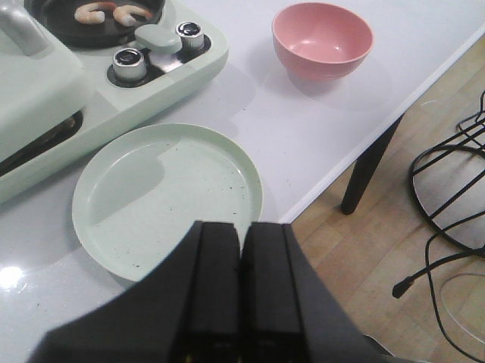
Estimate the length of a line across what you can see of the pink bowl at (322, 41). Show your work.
Actual size ≈ 13.2 cm
Opposite edges: (273, 41), (372, 41)
Size in pixels = 372 - 273 = 99 px
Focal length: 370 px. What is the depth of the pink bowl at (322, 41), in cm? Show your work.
Depth = focal length · actual size / size in pixels = 370 · 13.2 / 99 = 49.3 cm
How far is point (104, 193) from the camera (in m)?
0.381
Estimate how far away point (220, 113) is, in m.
0.471
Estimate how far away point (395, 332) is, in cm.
109.7
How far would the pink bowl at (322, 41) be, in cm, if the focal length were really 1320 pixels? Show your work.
Depth = focal length · actual size / size in pixels = 1320 · 13.2 / 99 = 176.0 cm
